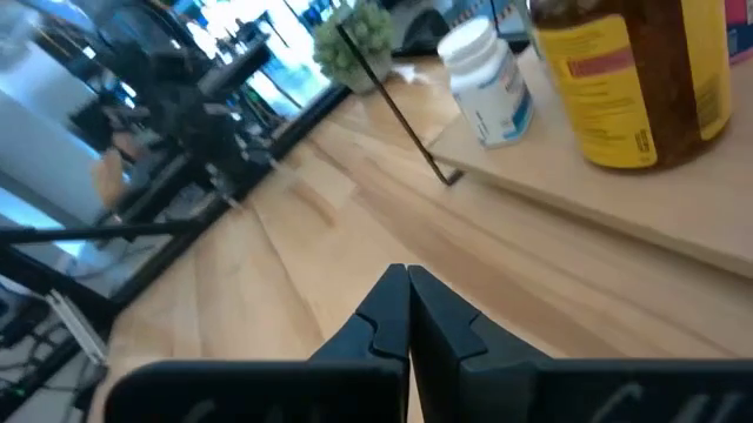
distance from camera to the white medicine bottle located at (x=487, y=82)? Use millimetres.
The white medicine bottle located at (x=487, y=82) sits about 261 millimetres away.
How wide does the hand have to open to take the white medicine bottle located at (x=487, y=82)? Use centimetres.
Best guess: 5.1 centimetres.
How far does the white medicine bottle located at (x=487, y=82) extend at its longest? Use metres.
Maybe 0.093 metres.
